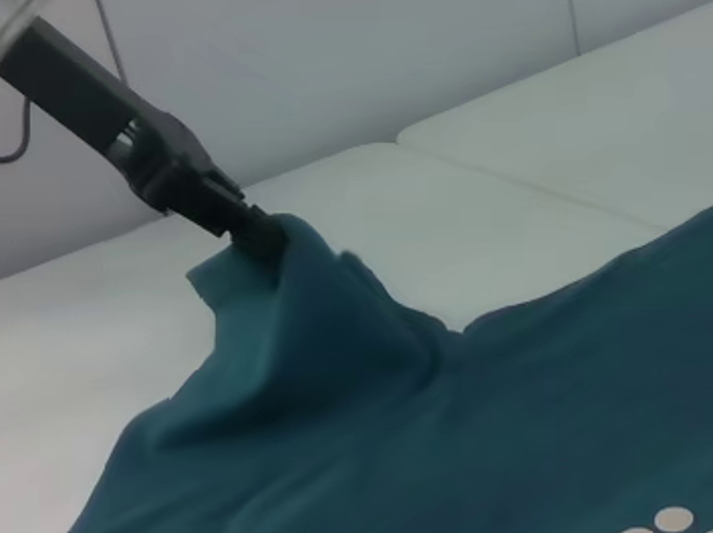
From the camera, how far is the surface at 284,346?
Looks like 55.9 cm.
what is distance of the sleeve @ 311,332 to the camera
Looks like 56.2 cm.
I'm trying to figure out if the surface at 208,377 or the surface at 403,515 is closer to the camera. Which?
The nearer one is the surface at 403,515.
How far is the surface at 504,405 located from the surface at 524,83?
That's roughly 52.2 cm.
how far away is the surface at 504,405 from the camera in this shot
Approximately 53.9 cm.
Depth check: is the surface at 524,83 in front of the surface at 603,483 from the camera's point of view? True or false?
False
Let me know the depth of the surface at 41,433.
64.3 cm from the camera.
